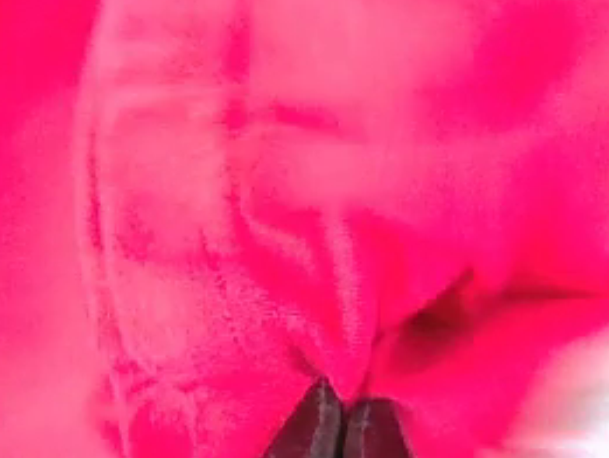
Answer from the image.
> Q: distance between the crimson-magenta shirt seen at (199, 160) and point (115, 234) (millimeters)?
They're about 24 millimeters apart.
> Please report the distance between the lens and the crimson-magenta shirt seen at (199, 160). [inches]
Approximately 7.5 inches.
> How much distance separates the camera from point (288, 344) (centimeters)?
Point (288, 344) sits about 18.6 centimeters away.
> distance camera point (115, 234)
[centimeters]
Somewhere near 19.5 centimeters.
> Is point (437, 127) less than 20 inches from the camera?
Yes.
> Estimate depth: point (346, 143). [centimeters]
Around 18.5 centimeters.
